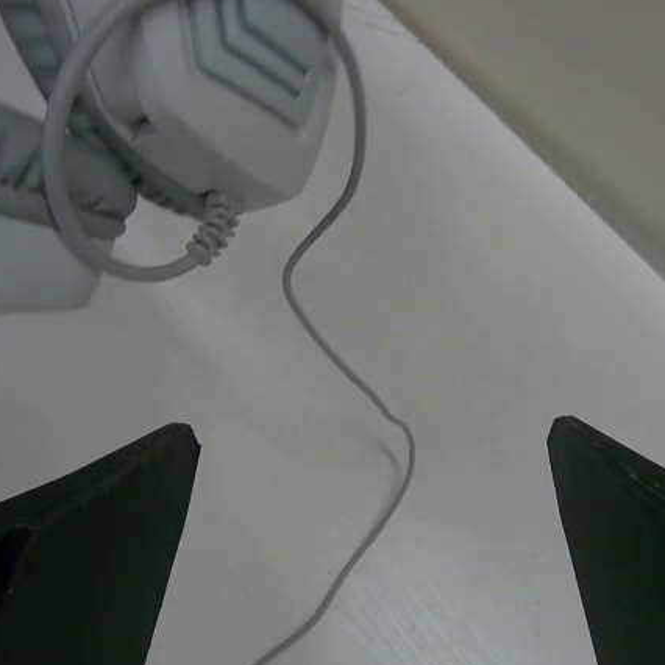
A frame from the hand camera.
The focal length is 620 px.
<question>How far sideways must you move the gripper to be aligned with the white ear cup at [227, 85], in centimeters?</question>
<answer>Left by 3.3 cm</answer>
